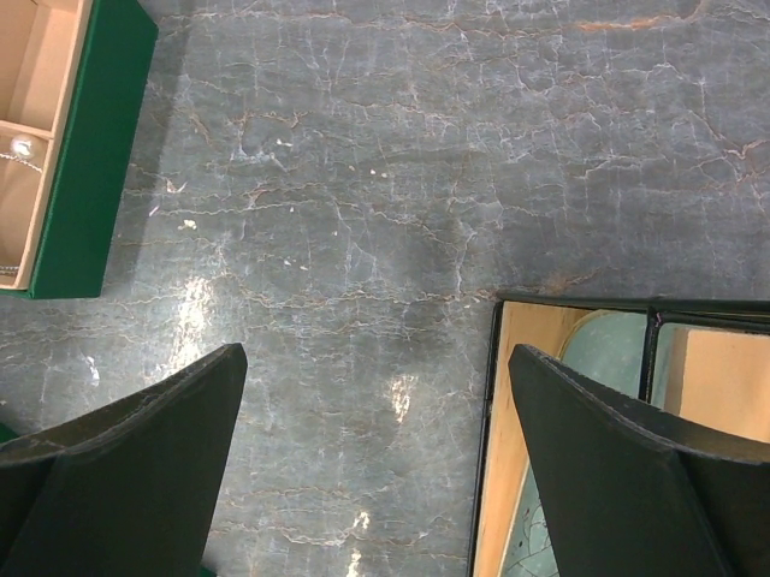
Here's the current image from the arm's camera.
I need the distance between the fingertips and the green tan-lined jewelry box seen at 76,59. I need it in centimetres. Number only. 21.3
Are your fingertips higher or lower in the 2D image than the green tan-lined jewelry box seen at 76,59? lower
